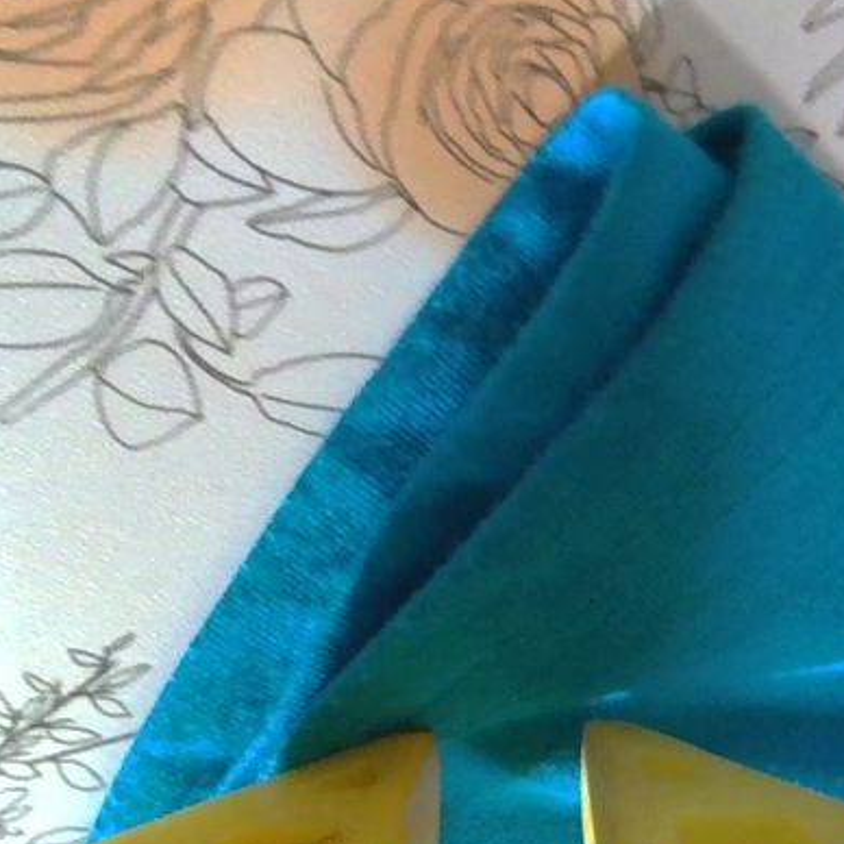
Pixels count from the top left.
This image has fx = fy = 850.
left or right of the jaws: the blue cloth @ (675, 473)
right
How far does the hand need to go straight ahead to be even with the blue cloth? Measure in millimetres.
8
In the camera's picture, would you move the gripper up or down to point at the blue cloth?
up
